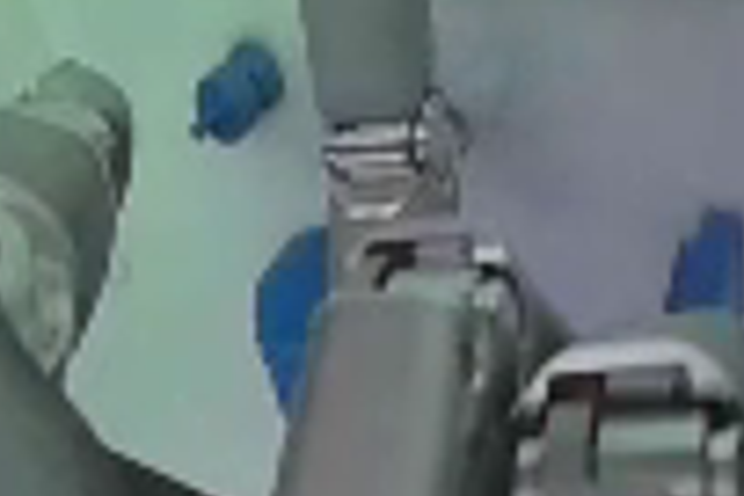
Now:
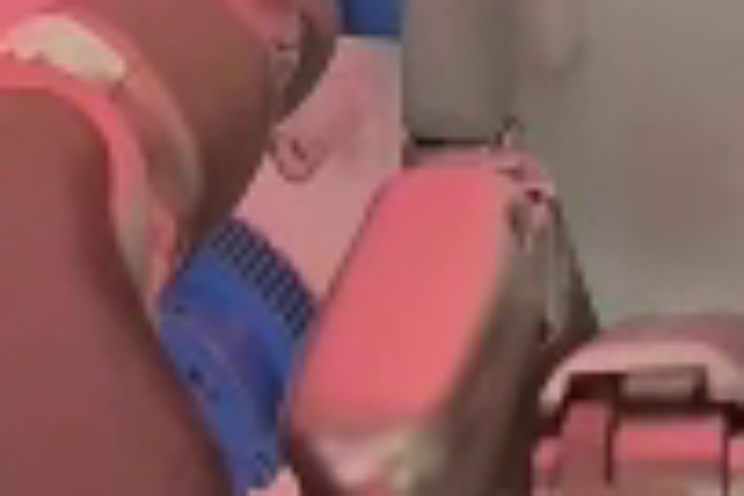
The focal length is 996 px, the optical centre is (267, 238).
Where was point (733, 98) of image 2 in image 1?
out of view
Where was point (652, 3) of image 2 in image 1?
out of view
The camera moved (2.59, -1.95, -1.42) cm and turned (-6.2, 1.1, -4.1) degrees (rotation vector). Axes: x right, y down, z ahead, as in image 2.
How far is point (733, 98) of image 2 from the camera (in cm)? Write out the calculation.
Same point in image 1: out of view, so can't triangulate
Depth ≈ 13.9 cm
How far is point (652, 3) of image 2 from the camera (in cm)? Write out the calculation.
Same point in image 1: out of view, so can't triangulate
Depth ≈ 14.0 cm
